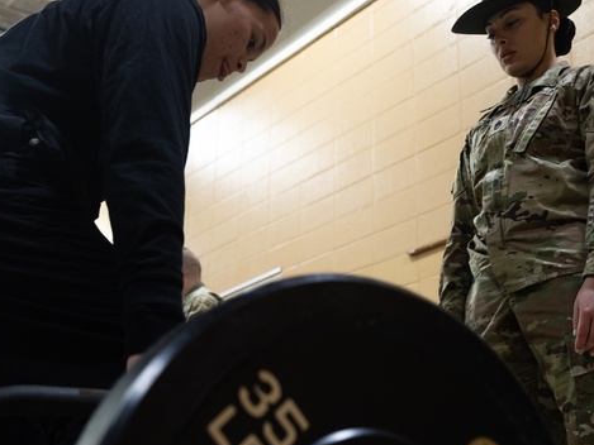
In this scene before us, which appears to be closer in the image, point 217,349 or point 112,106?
point 217,349

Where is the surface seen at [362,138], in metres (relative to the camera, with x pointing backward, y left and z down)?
(-4.51, -0.33, -0.42)

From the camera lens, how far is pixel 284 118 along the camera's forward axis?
520 cm

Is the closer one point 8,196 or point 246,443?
point 246,443

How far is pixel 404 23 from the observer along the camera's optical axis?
14.7 ft

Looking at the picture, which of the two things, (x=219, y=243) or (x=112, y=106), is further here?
(x=219, y=243)

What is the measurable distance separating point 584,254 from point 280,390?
4.30ft

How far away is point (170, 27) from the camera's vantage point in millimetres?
1175

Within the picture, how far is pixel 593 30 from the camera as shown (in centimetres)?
350

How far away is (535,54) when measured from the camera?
7.00 ft

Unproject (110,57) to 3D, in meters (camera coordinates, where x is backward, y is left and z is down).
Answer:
(-1.15, 0.24, -0.21)

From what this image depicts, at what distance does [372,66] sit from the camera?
4.59 metres

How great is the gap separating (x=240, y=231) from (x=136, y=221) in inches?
167

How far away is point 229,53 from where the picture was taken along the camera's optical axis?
1456mm

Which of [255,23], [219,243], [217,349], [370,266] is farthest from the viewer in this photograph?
[219,243]

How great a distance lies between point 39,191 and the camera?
46.0 inches

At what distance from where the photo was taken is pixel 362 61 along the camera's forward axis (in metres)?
4.69

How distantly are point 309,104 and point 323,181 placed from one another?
1.81 ft

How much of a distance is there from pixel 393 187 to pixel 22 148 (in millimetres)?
3116

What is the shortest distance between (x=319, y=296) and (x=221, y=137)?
5207 millimetres

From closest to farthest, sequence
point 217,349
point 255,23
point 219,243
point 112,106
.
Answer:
point 217,349 < point 112,106 < point 255,23 < point 219,243

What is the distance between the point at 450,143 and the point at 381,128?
0.55 metres

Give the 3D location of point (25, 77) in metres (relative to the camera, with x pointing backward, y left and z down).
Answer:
(-1.24, 0.37, -0.20)
